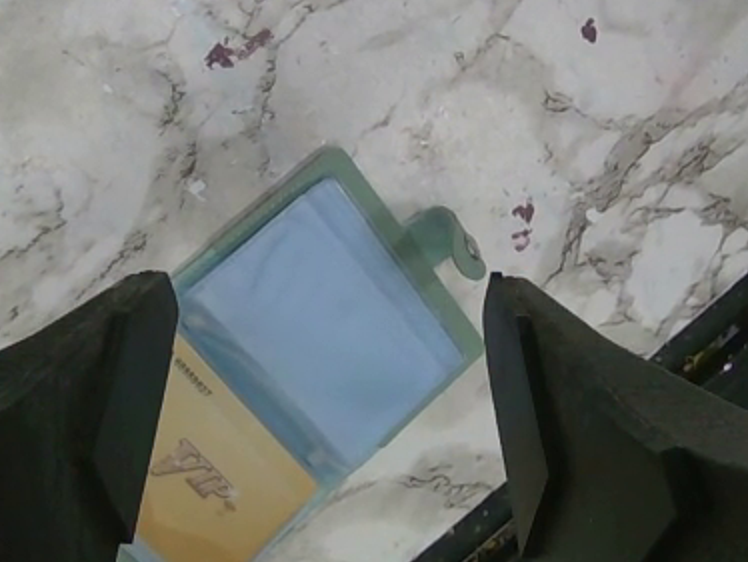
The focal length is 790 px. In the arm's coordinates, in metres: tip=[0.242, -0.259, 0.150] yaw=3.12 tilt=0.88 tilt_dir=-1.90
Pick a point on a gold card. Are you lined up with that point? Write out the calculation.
Gold card: at (225, 487)
Spot straight below the gripper: (210, 231)
Offset right in the image ≈ 0.003 m
Offset up in the image ≈ -0.090 m
Image right, in the arm's axes = (cos(yaw), sin(yaw)) = (cos(3.12), sin(3.12)) = (-1.000, 0.022)
Image up, in the arm's axes = (-sin(yaw), cos(yaw)) = (-0.022, -1.000)
Move = offset right × image right + offset up × image up = 0.003 × (-1.000, 0.022) + (-0.090) × (-0.022, -1.000) = (-0.001, 0.090) m
Target = tip + move = (0.242, -0.259) + (-0.001, 0.090) = (0.241, -0.169) m
Distance to move = √((-0.001)² + 0.090²) = 0.090 m
Lined up (within 0.02 m)? 0.090 ≥ 0.02, so no
